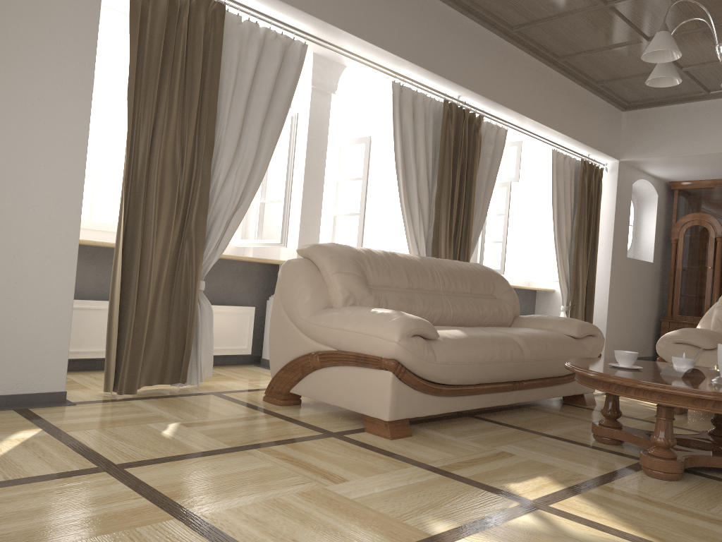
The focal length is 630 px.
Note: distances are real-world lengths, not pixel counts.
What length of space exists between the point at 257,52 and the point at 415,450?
8.28 ft

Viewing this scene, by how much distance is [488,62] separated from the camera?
5.20 metres

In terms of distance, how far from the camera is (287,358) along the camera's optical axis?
10.8 ft

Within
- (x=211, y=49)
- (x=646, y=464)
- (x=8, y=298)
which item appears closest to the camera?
(x=646, y=464)

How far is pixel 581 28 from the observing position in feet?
16.7

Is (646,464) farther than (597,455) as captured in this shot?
No

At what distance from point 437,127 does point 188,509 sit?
12.8 feet

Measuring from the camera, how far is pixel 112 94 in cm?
402

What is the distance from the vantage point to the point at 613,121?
689 centimetres

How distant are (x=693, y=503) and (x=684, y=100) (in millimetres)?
5500

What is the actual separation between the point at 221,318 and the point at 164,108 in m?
1.64

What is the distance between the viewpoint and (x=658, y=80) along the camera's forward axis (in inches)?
126

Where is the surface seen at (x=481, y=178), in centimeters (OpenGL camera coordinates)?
(106, 81, -550)

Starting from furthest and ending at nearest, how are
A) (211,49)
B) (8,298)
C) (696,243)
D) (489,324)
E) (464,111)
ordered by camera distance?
1. (696,243)
2. (464,111)
3. (489,324)
4. (211,49)
5. (8,298)

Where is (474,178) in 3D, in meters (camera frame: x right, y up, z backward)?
(0.96, 0.78, -5.27)

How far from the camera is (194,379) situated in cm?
362

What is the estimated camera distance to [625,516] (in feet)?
6.64

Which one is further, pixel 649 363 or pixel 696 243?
pixel 696 243

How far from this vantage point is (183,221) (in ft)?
11.6

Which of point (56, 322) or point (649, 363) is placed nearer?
point (56, 322)

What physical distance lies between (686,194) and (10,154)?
764 cm

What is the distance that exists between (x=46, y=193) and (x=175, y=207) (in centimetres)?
71

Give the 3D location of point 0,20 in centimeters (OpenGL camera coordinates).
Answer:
(-154, 107, -267)
